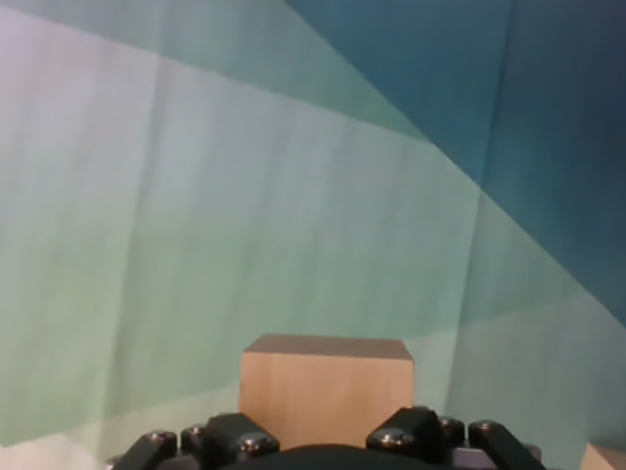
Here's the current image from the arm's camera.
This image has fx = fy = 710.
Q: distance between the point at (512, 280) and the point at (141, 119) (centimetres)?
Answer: 25.7 centimetres or so.
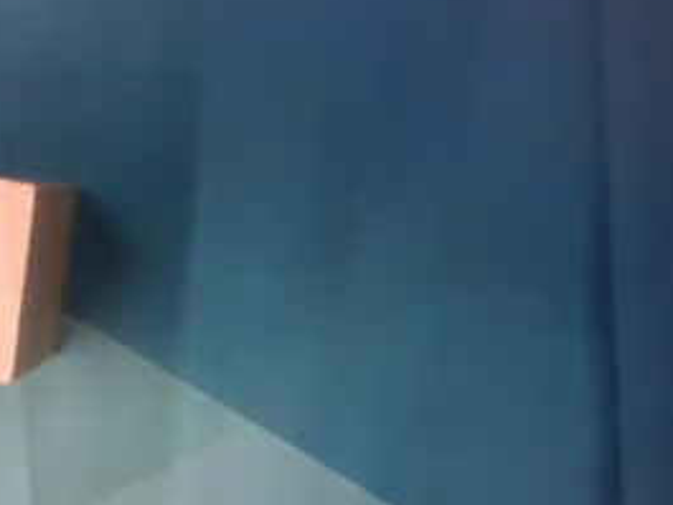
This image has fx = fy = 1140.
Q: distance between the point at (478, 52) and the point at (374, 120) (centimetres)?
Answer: 4.2 centimetres or so.
